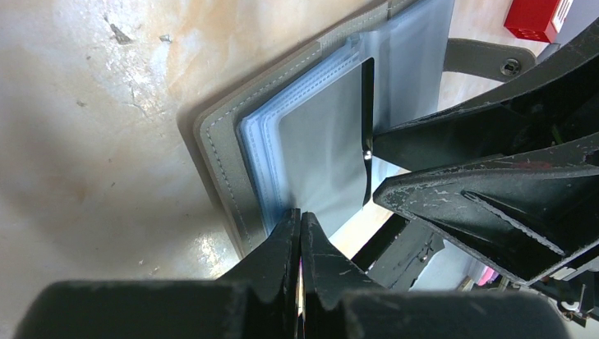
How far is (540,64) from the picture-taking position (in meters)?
0.17

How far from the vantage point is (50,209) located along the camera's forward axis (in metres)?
0.08

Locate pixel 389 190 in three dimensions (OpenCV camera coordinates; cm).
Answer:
(3.7, 0.9, 14.8)

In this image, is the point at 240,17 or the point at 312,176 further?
the point at 312,176

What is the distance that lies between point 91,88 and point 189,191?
0.143ft

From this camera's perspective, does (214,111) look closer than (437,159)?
Yes

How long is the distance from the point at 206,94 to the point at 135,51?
2.4cm

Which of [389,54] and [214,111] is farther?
[389,54]

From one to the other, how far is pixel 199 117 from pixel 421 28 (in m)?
0.12

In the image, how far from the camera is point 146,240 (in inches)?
4.28

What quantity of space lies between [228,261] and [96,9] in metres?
0.10

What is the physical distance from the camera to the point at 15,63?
0.07 metres

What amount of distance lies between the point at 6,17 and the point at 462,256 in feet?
2.12

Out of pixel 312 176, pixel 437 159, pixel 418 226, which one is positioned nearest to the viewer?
pixel 312 176

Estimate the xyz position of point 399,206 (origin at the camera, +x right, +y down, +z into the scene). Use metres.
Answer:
(0.043, 0.016, 0.153)

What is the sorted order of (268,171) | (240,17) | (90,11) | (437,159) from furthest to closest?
1. (437,159)
2. (268,171)
3. (240,17)
4. (90,11)

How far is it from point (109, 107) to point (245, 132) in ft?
0.13

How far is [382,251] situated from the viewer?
28.7cm

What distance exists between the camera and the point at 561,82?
15.8cm

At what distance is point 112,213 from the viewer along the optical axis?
9.7 cm

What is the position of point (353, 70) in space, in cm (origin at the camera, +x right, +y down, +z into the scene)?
(2.1, -3.9, 14.2)

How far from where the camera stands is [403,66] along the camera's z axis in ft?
0.55

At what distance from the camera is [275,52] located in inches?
4.75
